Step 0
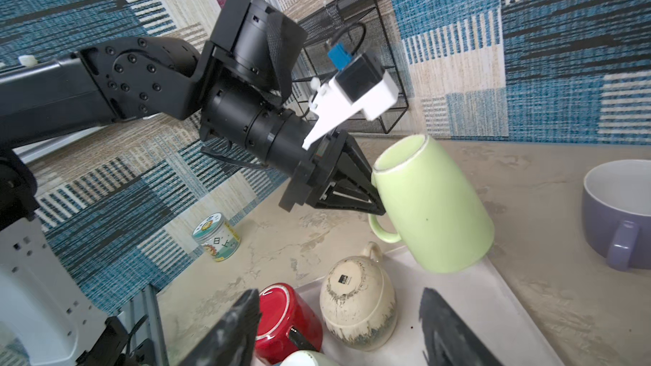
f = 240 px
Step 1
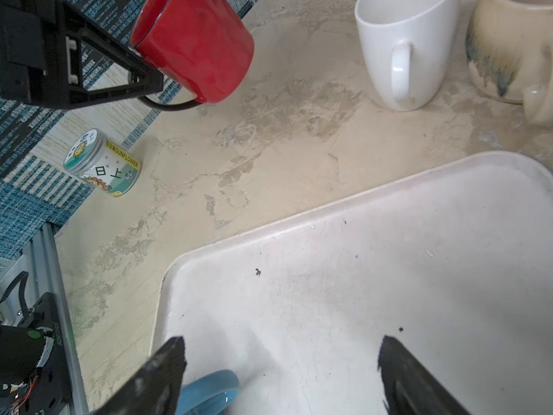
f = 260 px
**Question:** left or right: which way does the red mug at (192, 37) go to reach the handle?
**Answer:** Right

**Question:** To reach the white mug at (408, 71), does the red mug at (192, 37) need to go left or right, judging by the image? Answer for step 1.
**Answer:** Right

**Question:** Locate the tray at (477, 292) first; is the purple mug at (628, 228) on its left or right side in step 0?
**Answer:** Right

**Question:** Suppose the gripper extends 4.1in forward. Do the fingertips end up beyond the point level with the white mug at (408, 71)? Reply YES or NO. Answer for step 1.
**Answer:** NO

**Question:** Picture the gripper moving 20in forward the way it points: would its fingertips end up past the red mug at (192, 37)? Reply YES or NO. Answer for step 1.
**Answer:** YES

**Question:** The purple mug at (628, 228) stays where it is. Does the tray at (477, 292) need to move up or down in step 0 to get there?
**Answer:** Up

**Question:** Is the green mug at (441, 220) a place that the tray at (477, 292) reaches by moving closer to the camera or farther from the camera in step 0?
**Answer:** Closer

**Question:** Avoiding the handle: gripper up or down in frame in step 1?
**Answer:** Down

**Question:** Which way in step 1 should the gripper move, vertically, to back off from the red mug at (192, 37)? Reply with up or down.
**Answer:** Down

